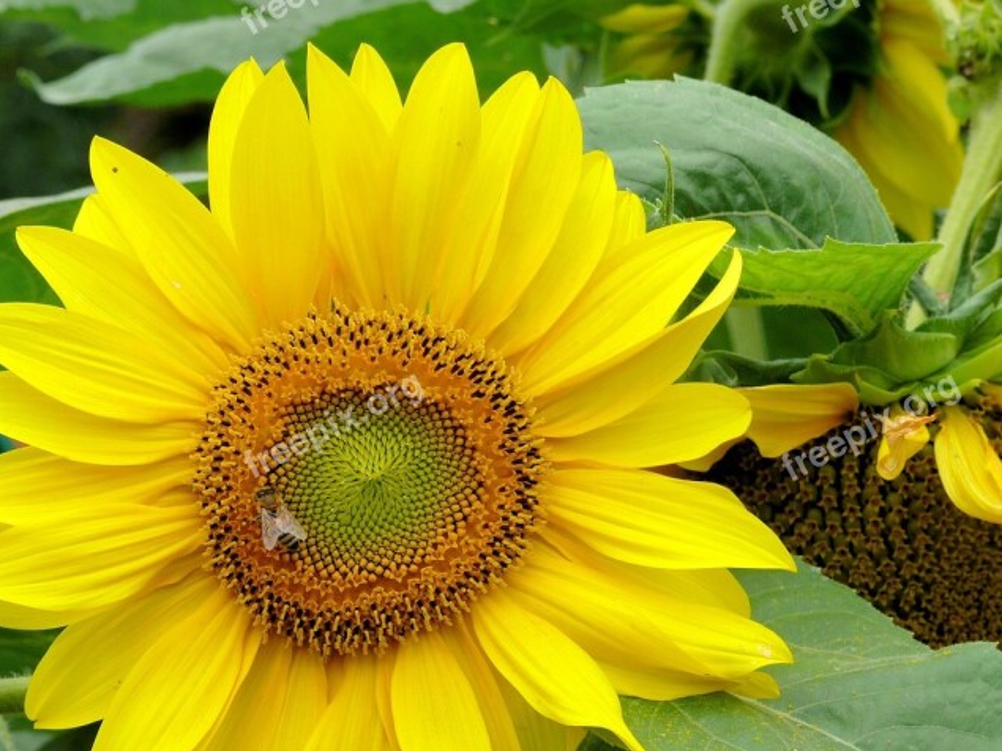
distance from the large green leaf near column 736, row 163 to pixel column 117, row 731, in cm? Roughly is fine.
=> Best guess: 17 cm.
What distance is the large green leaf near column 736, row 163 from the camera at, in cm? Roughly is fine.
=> Approximately 52 cm.
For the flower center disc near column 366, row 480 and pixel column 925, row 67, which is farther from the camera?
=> Farther: pixel column 925, row 67
